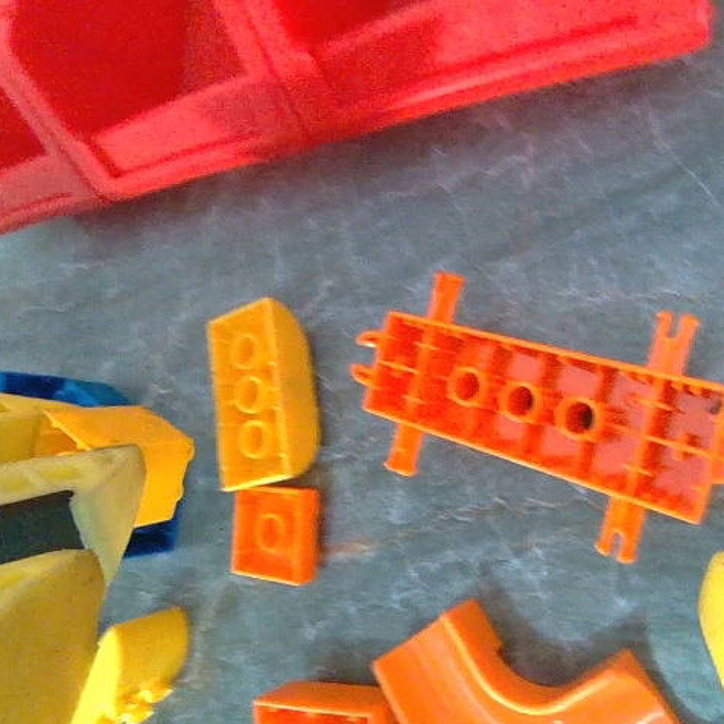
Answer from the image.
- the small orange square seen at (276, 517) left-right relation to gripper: Left
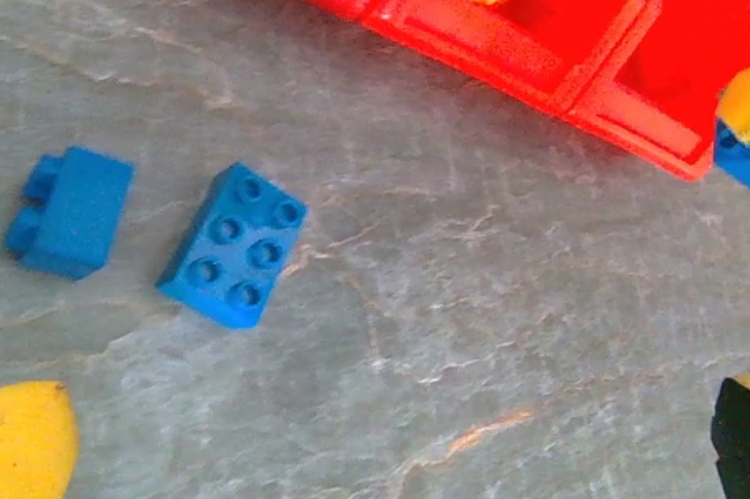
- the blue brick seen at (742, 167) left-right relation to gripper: Right
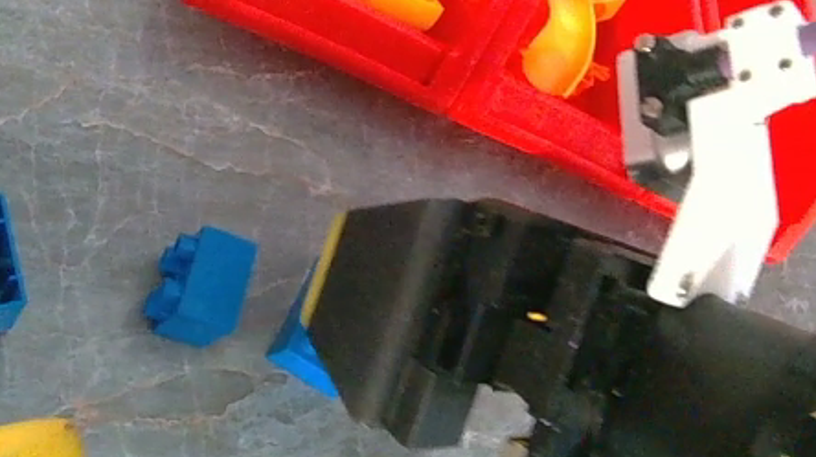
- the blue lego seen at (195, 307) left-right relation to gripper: Left
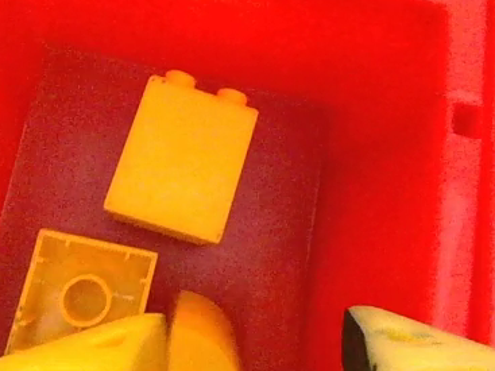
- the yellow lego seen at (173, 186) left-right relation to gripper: Left
